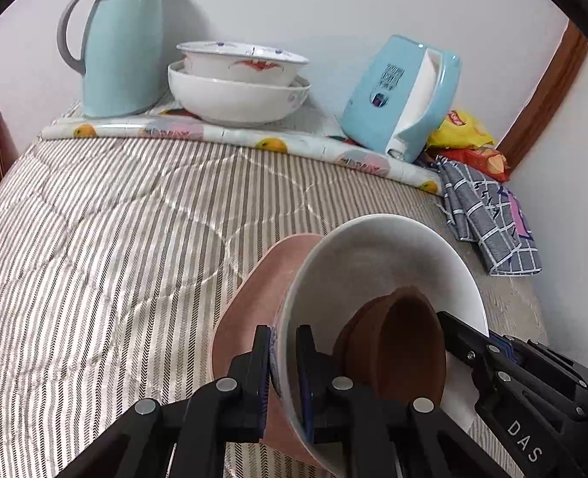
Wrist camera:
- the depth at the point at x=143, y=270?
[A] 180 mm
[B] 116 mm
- A
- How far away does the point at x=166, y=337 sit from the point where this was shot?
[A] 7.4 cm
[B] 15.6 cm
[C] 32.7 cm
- B
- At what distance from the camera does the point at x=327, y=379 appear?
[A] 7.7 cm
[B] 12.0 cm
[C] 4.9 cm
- A
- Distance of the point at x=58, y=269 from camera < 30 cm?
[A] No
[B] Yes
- B
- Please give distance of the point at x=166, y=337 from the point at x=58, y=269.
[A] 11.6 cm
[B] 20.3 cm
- A
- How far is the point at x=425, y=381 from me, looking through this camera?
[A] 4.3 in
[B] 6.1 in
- A
